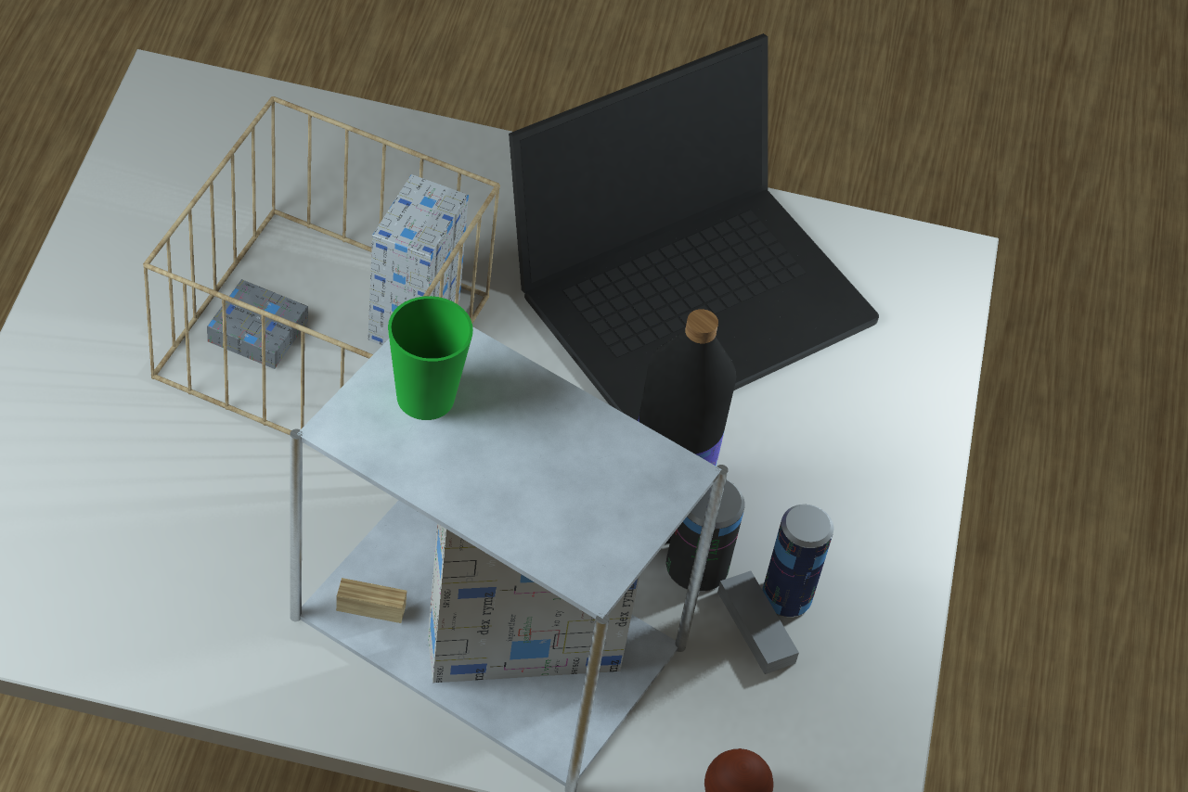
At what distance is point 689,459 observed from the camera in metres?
2.211

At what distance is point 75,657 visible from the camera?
2366mm

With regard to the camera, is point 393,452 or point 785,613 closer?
point 393,452

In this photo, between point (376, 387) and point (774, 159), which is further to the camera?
point (774, 159)

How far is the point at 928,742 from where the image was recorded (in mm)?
2404

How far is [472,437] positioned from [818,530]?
0.394m

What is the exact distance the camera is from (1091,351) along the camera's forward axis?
395.9cm

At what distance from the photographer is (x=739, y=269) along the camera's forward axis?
2.758 m

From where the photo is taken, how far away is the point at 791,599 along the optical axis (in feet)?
8.040

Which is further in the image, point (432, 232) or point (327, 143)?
point (327, 143)

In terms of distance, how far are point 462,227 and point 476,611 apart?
0.496 m

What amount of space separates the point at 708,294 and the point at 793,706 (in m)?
0.536

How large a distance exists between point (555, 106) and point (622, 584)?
218.3 cm

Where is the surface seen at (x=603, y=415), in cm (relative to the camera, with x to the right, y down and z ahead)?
(0.9, 1.8, 223.4)

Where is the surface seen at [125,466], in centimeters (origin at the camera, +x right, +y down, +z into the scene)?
(-49.1, 7.3, 251.6)

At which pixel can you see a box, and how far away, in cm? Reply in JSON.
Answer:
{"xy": [414, 249], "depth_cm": 251.2}

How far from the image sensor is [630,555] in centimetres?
213.8

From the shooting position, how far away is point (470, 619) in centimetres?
229.8
